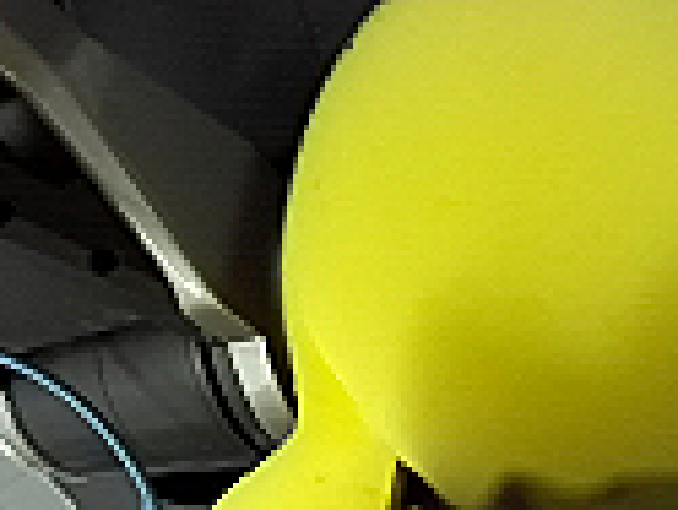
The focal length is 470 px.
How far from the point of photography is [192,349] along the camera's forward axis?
0.19 m

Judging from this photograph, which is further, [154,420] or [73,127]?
[154,420]

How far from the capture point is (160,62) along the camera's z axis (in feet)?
1.00

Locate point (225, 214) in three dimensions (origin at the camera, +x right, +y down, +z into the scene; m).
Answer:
(-0.041, -0.015, 0.173)

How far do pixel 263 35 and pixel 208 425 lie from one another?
0.680 ft

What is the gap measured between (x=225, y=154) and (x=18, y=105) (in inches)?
2.51

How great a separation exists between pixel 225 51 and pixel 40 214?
180 mm

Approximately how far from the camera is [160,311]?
16.0cm

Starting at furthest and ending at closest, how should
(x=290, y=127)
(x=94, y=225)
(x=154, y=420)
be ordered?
1. (x=290, y=127)
2. (x=154, y=420)
3. (x=94, y=225)

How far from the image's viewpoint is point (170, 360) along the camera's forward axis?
0.623 ft

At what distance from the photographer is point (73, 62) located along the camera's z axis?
5.97 inches

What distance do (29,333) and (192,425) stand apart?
0.226 ft

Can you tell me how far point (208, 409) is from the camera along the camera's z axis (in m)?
0.19

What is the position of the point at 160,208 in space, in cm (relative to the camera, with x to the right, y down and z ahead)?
(-5.7, -1.5, 15.6)

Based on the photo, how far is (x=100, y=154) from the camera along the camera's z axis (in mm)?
150

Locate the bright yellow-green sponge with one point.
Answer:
(561, 246)

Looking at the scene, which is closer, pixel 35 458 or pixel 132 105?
pixel 132 105

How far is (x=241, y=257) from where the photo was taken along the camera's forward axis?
17.2 centimetres
